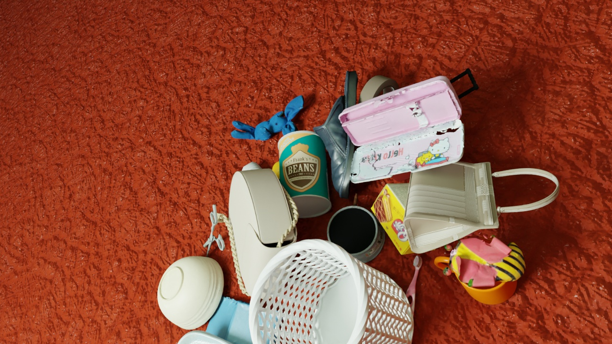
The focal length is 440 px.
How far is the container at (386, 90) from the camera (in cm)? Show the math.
Edges: (378, 95), (473, 75)
Actual size ~ 17.2 cm
Size in the image = sqrt((473 - 378)**2 + (95 - 75)**2) = 97 px
Depth = focal length * actual size / size in the image = 440 * 17.2 / 97 = 78.0 cm
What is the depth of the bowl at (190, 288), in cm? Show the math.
Edges: (190, 256), (190, 330)
Actual size ~ 15.0 cm
Size in the image = 330 - 256 = 74 px
Depth = focal length * actual size / size in the image = 440 * 15.0 / 74 = 89.2 cm
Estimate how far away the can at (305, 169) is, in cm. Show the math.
Edges: (296, 130), (305, 218)
Actual size ~ 17.4 cm
Size in the image = sqrt((305 - 296)**2 + (218 - 130)**2) = 88 px
Depth = focal length * actual size / size in the image = 440 * 17.4 / 88 = 87.0 cm
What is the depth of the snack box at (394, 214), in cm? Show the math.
Edges: (396, 183), (400, 254)
Actual size ~ 11.9 cm
Size in the image = sqrt((400 - 396)**2 + (254 - 183)**2) = 71 px
Depth = focal length * actual size / size in the image = 440 * 11.9 / 71 = 73.7 cm
